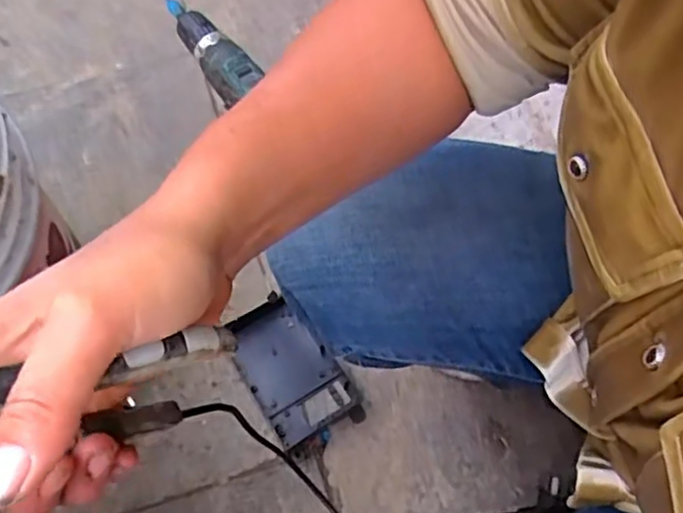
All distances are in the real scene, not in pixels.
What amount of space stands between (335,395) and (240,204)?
55.3 cm

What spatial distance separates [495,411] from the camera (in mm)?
773

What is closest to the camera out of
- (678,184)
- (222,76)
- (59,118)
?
(678,184)

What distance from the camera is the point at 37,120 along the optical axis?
3.068 feet

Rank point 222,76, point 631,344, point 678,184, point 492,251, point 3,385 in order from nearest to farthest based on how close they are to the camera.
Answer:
point 3,385 < point 678,184 < point 631,344 < point 492,251 < point 222,76

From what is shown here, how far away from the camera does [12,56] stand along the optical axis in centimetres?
101.4

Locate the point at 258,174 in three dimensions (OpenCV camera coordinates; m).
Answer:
(-0.031, -0.031, 0.252)

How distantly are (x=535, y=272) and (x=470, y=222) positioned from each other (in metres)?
0.06

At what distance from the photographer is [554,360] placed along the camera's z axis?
1.443ft

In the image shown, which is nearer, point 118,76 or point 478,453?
point 478,453

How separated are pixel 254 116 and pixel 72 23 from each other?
0.96m

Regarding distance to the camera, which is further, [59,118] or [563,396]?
[59,118]

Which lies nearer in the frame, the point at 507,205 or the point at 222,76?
the point at 507,205

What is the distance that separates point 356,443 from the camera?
750 mm

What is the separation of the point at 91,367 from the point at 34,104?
893 millimetres

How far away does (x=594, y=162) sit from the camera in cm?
26.3

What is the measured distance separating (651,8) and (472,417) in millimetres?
605

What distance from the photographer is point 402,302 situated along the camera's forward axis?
1.479 ft

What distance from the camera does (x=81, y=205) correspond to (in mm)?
885

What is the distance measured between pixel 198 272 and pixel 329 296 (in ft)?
0.83

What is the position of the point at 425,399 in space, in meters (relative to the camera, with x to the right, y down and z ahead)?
(0.098, 0.168, 0.780)

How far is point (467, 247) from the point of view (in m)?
0.45

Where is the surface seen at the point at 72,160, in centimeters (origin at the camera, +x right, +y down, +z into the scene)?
(-36.6, -13.1, 90.6)
